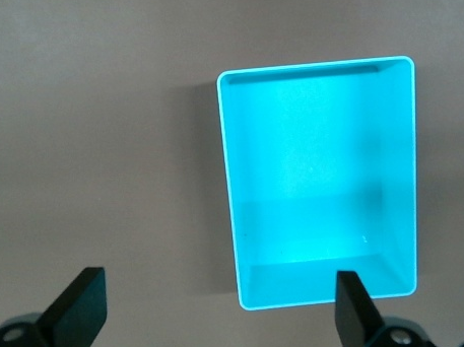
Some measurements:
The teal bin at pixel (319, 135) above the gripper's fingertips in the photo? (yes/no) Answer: Yes
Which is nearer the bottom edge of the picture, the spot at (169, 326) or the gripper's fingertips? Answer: The spot at (169, 326)
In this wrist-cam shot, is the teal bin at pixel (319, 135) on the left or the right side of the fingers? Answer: Right
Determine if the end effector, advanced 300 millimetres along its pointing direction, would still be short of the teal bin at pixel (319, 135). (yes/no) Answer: Yes
